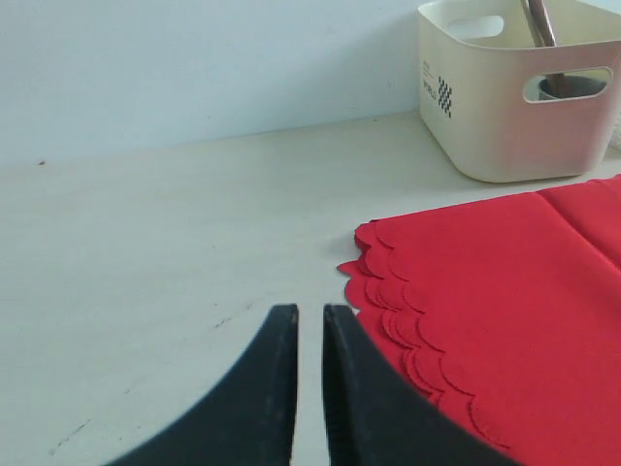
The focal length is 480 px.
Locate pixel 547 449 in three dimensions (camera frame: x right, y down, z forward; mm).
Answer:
(132, 131, 267)

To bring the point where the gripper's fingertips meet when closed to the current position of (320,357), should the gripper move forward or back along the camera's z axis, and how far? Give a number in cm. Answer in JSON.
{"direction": "forward", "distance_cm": 22.2}

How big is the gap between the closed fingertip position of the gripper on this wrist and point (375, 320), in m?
0.25

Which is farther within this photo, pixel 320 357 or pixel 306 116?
pixel 306 116

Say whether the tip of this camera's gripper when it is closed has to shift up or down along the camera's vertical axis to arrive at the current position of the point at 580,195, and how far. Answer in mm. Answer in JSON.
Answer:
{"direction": "up", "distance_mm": 47}

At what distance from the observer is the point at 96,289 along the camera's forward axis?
42.9 cm

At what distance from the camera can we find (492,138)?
1.625 feet

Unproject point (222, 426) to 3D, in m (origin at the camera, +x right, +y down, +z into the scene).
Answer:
(-0.012, 0.030, 0.067)

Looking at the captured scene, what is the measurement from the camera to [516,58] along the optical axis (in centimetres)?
44.5

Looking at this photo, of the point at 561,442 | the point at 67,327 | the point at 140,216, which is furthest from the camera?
the point at 140,216

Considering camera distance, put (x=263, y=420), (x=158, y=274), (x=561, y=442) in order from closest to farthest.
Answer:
(x=263, y=420)
(x=561, y=442)
(x=158, y=274)

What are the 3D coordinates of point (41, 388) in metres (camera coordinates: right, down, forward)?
(-0.190, 0.126, 0.343)

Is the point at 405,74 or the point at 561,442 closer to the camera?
the point at 561,442

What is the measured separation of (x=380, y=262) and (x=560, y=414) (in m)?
0.17

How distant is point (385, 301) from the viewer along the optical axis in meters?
0.37

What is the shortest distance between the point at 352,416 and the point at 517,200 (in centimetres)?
43.7

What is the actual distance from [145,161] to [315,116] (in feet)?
0.81

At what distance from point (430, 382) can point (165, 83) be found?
1.672 feet

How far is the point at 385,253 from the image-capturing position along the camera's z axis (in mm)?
421

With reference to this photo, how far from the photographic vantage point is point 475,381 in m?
0.31

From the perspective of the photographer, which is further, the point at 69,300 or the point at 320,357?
the point at 69,300

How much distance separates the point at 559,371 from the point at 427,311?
9.2 cm

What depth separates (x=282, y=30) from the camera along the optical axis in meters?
0.62

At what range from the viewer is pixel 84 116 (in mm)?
651

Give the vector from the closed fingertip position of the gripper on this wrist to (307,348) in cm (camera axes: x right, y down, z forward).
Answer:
(-0.3, 6.8, 23.1)

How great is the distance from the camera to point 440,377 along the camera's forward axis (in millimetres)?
313

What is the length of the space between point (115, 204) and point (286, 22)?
0.31 metres
